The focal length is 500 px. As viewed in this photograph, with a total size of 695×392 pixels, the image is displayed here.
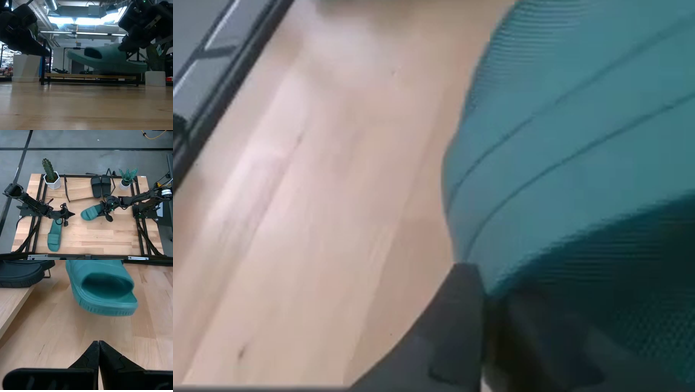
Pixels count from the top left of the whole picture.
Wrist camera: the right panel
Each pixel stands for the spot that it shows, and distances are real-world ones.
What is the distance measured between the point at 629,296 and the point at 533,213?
0.04m

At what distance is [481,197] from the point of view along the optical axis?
0.11 m

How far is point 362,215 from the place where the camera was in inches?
11.00

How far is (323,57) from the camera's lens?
0.39 m

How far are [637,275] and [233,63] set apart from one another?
400 mm

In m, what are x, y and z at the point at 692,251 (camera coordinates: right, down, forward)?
(0.064, 0.014, 0.122)

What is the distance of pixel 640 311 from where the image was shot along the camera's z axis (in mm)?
119

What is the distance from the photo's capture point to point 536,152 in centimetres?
11.0

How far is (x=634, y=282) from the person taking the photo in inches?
4.75

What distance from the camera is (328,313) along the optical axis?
0.25 metres

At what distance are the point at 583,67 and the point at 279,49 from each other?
0.35 metres

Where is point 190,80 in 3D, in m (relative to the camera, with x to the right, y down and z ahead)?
(-0.978, -0.463, 2.040)

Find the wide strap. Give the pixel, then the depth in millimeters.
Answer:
(479, 256), 103 millimeters

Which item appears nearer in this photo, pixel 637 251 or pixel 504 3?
pixel 637 251

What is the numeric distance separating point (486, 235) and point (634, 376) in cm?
4.7

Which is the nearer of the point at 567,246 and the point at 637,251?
the point at 567,246

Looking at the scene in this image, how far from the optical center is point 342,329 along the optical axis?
9.47 inches

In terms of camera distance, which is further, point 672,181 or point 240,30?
point 240,30
